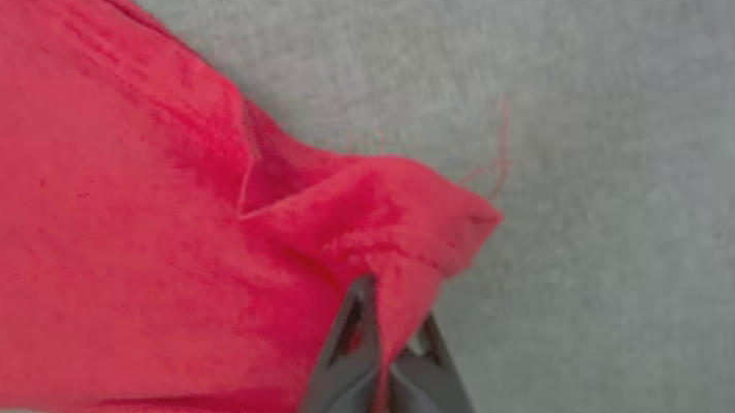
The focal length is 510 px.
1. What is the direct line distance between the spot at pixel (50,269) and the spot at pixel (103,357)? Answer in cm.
They're about 3.1 centimetres apart.
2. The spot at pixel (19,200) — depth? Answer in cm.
Estimated at 15.4 centimetres.
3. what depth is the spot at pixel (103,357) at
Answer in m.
It's 0.149 metres away.
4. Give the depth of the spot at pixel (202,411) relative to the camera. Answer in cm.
It's about 14.4 centimetres away.
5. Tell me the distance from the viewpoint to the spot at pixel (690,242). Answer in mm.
137 millimetres or so.
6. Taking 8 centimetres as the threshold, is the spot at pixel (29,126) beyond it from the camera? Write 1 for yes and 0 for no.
1
